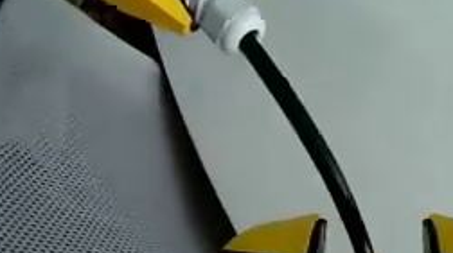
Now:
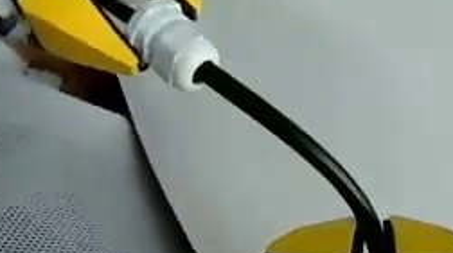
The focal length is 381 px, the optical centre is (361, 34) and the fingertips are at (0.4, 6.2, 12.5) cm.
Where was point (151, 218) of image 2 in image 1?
[174, 164]
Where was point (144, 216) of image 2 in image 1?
[167, 162]
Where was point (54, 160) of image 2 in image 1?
[83, 97]
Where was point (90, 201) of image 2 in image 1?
[114, 141]
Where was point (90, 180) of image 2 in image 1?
[117, 120]
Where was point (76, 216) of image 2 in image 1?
[97, 156]
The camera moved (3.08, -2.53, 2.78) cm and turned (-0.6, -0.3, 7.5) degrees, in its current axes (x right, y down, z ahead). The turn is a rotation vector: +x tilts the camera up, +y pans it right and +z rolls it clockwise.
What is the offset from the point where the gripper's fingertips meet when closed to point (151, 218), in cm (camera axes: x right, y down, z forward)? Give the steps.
Same point in image 1: (174, 164)
Lens distortion: too large to triangulate
Estimated depth ≈ 24.9 cm
Right of the camera ≈ -17.0 cm
Down from the camera ≈ 14.9 cm
Offset = (right, down, depth) - fingertips = (-17.0, 14.9, 24.9) - (0.4, 6.2, 12.5) = (-17.4, 8.7, 12.4) cm
Between the fingers? no
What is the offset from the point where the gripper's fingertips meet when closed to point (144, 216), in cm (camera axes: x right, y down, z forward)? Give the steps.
Same point in image 1: (167, 162)
Lens distortion: too large to triangulate
Estimated depth ≈ 24.5 cm
Right of the camera ≈ -17.4 cm
Down from the camera ≈ 14.6 cm
Offset = (right, down, depth) - fingertips = (-17.4, 14.6, 24.5) - (0.4, 6.2, 12.5) = (-17.8, 8.4, 12.0) cm
Between the fingers? no
